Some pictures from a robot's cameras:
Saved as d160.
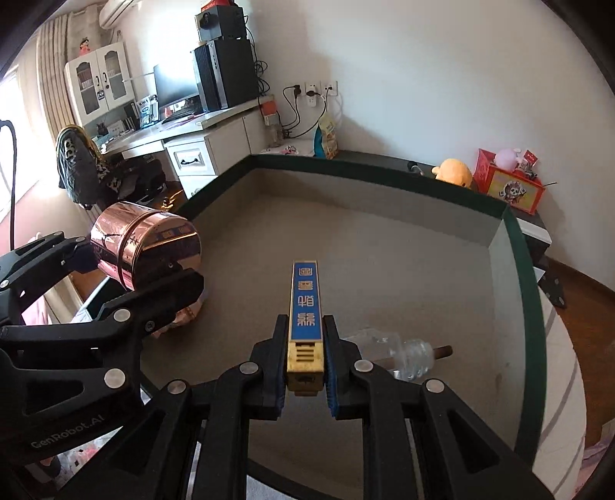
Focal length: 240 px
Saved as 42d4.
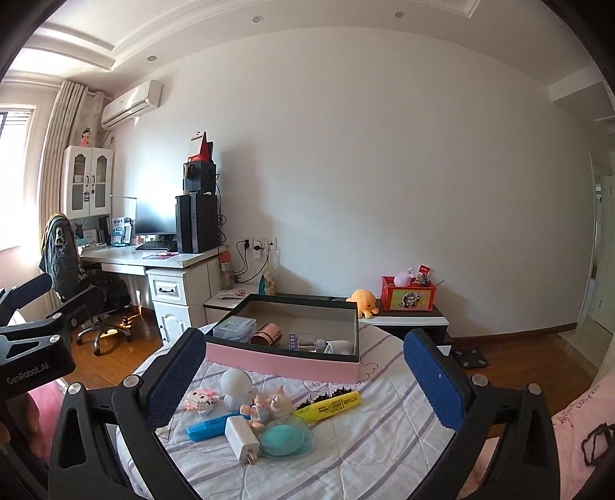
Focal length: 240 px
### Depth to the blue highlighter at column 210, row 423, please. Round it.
~24 centimeters

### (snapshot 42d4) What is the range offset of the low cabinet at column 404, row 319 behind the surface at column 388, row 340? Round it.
~75 centimeters

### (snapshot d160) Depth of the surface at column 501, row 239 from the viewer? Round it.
~15 centimeters

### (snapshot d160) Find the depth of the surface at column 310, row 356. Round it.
~9 centimeters

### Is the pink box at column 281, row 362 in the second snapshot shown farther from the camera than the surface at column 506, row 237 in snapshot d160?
yes

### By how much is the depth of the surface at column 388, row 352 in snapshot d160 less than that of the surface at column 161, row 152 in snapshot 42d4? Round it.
149 centimeters

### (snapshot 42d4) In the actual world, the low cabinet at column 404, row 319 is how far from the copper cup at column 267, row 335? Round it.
~104 centimeters

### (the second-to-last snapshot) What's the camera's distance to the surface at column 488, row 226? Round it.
~17 centimeters

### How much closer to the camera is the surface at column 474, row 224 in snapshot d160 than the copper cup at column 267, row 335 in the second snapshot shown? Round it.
25 centimeters

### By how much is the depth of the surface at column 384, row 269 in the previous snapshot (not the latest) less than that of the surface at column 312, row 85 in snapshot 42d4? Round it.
116 centimeters

